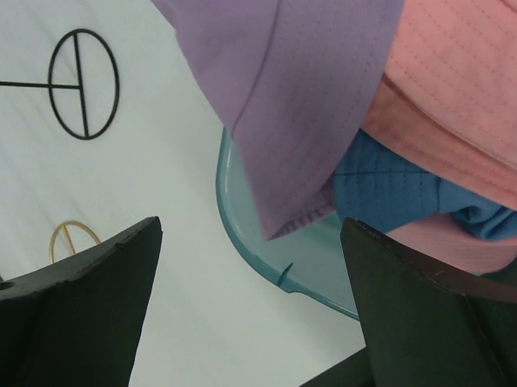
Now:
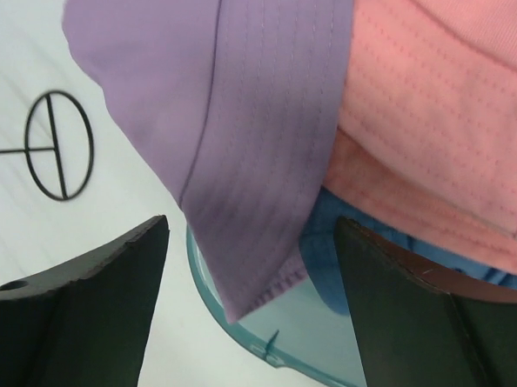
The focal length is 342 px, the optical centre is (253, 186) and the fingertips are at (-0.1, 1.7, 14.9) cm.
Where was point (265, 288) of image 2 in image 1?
[291, 219]
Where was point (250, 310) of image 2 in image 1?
[276, 236]
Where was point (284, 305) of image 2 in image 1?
[300, 241]
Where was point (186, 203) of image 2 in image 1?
[238, 133]
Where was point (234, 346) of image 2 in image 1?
[250, 273]
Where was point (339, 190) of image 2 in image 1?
[374, 133]
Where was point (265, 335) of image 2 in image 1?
[280, 265]
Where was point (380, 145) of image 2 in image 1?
[420, 93]
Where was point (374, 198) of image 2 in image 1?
[406, 141]
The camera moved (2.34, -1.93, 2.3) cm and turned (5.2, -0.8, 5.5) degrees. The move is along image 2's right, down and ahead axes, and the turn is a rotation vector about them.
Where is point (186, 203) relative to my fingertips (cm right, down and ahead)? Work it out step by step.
In image 1: (238, 133)
Lens distortion: small
Corrected for the turn = (238, 133) rotated by (-5.2, 0.8, -5.5) degrees = (239, 166)
Disparity in x = 239 − 186 = 53 px
Pixels from centre = 239 − 253 = -14 px
Depth = (focal length × move right − pixels from centre × move ahead) / disparity = (342 × 2.34 − (-14) × 2.3) / 53 = (800.28 − (-32.2)) / 53 = 832.48 / 53 = 15.7 cm
Right of the camera = (x − centre x) × depth / focal length = (186 − 253) × 15.7 / 342 = -3.1 cm
Down from the camera = (y − centre y) × depth / focal length = (203 − 186) × 15.7 / 342 = 0.8 cm
From the fingertips = (right, down, depth) − fingertips = (-3.1, 0.8, 15.7) − (-0.1, 1.7, 14.9) = (-3.0, -0.9, 0.8) cm
Would the fingertips close on that exact spot? maybe
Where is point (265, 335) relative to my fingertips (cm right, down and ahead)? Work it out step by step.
In image 1: (280, 265)
Lens distortion: small
Corrected for the turn = (280, 265) rotated by (-5.2, 0.8, -5.5) degrees = (295, 295)
Disparity in y = 295 − 335 = -40 px
Pixels from centre = 295 − 186 = 109 px
Depth = (focal length × move down − pixels from centre × move ahead) / disparity = (342 × (-1.93) − 109 × 2.3) / (-40) = (-660.06 − 250.7) / (-40) = -910.76 / (-40) = 22.8 cm
Right of the camera = (x − centre x) × depth / focal length = (265 − 253) × 22.8 / 342 = 0.8 cm
Down from the camera = (y − centre y) × depth / focal length = (335 − 186) × 22.8 / 342 = 9.9 cm
From the fingertips = (right, down, depth) − fingertips = (0.8, 9.9, 22.8) − (-0.1, 1.7, 14.9) = (0.9, 8.2, 7.9) cm
Would the fingertips close on that exact spot? no
